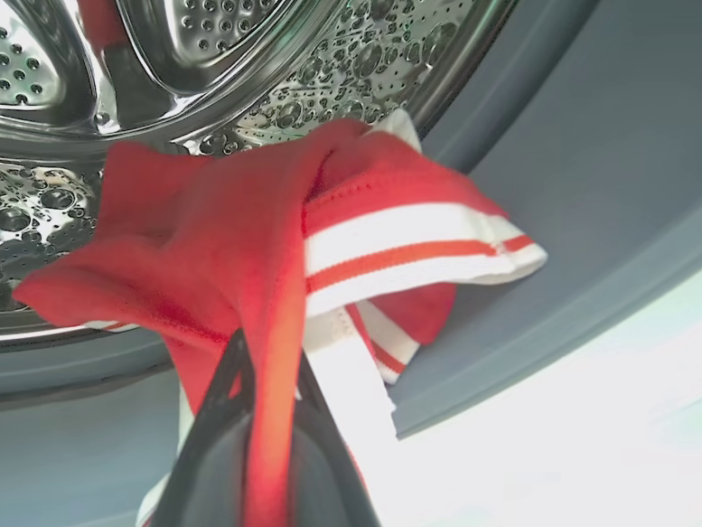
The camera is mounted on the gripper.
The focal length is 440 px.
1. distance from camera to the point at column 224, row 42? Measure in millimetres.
363 millimetres
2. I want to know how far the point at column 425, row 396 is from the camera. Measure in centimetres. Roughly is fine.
12 centimetres
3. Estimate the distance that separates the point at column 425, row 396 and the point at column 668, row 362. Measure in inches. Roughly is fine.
3 inches
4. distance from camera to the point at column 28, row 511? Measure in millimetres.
111 millimetres
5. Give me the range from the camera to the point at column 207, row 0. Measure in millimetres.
333 millimetres
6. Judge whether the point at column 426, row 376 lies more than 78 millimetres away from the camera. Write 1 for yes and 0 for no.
1
